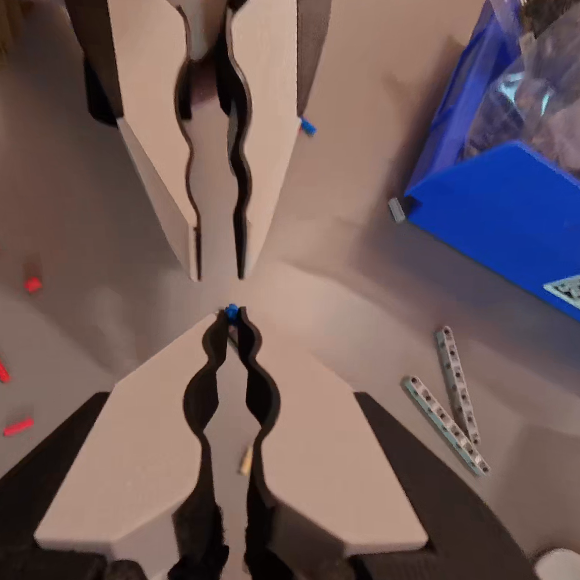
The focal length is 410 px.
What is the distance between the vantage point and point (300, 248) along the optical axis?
11.78 inches

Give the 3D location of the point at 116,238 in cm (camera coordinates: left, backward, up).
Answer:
(11.3, -25.5, 3.2)

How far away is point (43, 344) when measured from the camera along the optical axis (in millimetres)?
220

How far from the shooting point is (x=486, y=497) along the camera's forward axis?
0.954ft

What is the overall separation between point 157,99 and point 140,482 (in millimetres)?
134

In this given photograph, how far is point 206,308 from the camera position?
0.26 m

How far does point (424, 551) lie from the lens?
61 mm

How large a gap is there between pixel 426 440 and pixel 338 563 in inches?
10.05

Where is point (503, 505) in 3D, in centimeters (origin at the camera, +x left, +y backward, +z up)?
(-15.0, -29.3, -15.6)

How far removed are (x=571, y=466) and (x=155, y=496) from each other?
14.27 inches

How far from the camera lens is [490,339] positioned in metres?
0.33

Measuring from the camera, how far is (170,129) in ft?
0.50

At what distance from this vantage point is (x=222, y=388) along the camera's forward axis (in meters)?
0.25

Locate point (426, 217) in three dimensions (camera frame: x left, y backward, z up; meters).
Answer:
(-0.094, -0.322, 0.048)

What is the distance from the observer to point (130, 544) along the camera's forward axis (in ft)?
0.18
